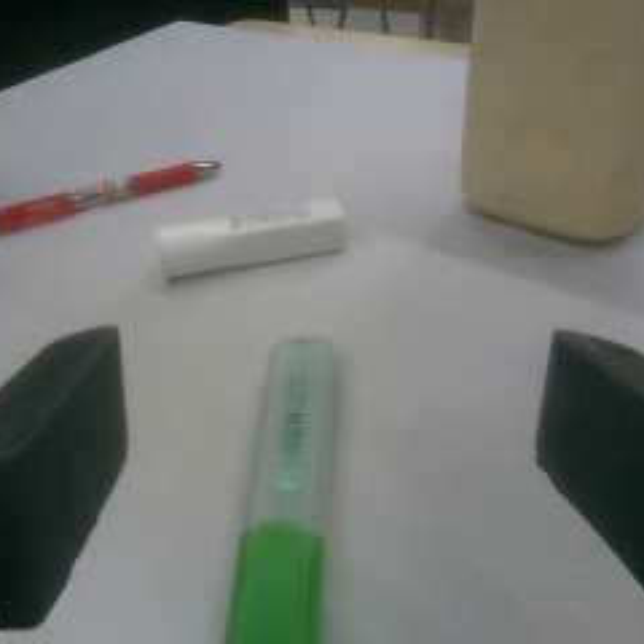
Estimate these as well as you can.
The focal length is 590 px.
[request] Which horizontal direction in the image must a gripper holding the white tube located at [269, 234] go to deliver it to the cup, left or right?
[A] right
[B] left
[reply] [A]
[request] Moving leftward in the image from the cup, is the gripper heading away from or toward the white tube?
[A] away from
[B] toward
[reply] [B]
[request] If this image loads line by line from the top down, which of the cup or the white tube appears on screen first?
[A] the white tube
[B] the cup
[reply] [B]
